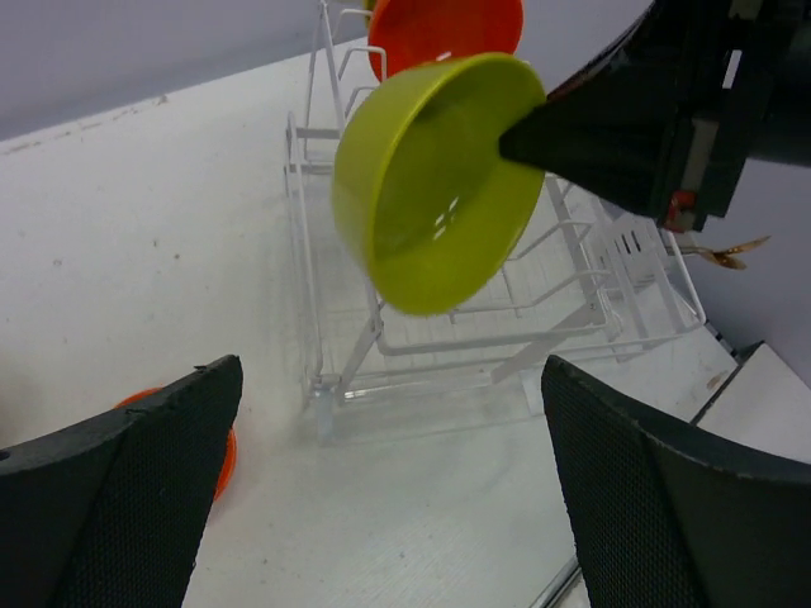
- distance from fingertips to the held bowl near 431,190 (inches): 5.8
